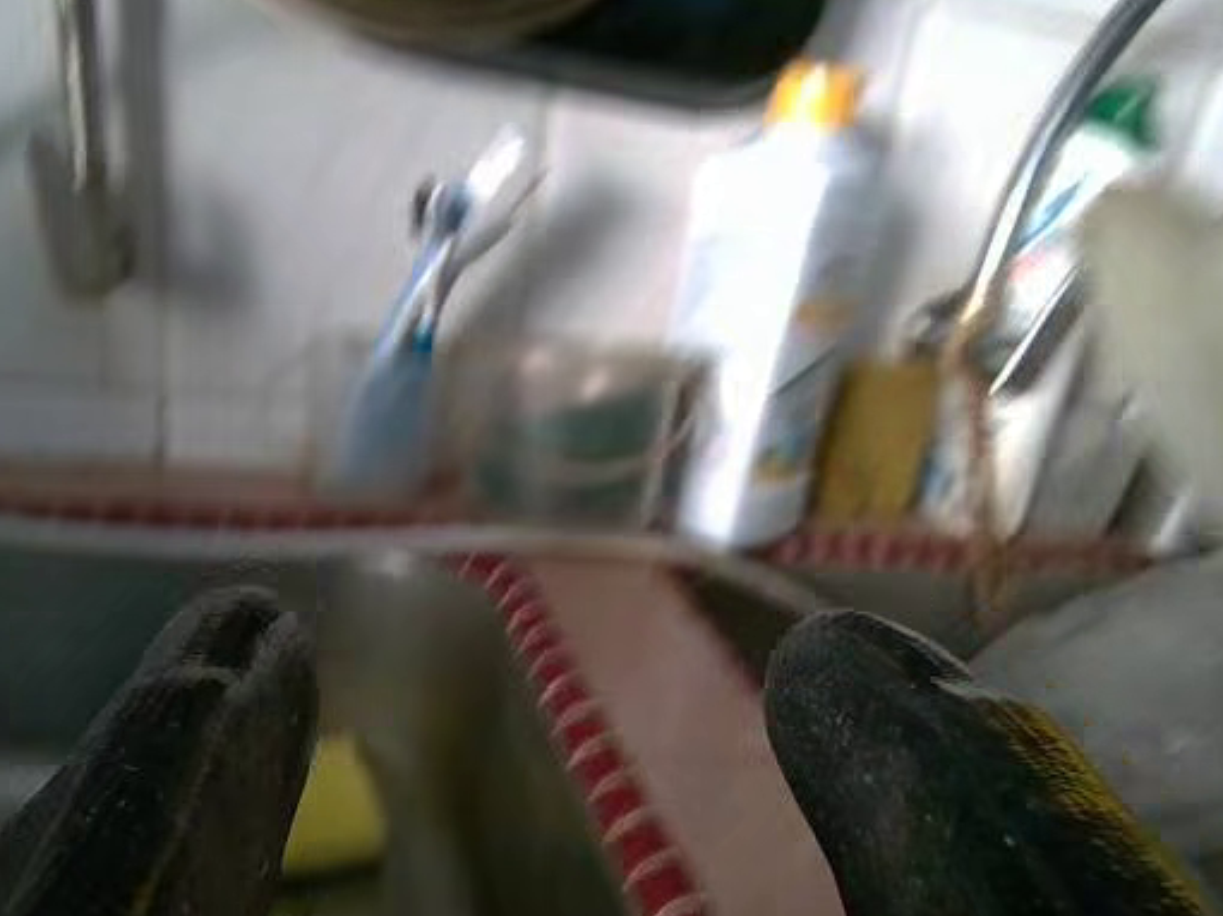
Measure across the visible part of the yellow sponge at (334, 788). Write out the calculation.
Actual size ≈ 7.2 cm
Endpoints: (334, 734), (334, 871)
Size in the image = 871 - 734 = 137 px
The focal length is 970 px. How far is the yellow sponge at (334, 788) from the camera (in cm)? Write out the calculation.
Depth = focal length × actual size / size in the image = 970 × 7.2 / 137 = 51.0 cm
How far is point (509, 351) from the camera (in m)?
0.435
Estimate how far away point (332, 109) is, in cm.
46.4
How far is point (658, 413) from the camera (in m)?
0.458
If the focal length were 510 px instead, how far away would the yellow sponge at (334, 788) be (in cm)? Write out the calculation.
Depth = focal length × actual size / size in the image = 510 × 7.2 / 137 = 26.8 cm
